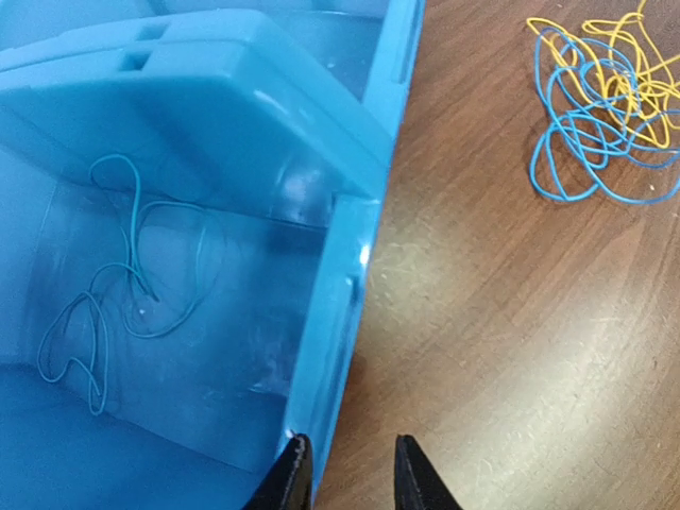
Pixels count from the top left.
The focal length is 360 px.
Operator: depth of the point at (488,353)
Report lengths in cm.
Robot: About 16.1 centimetres.
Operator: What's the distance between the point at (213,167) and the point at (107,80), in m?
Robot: About 0.053 metres.
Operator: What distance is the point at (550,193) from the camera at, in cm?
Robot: About 17.0 centimetres.
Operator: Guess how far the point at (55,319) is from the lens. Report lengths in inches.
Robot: About 6.7 inches.
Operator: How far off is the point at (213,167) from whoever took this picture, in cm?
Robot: About 12.0 centimetres.
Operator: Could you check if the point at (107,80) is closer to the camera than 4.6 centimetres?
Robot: No.
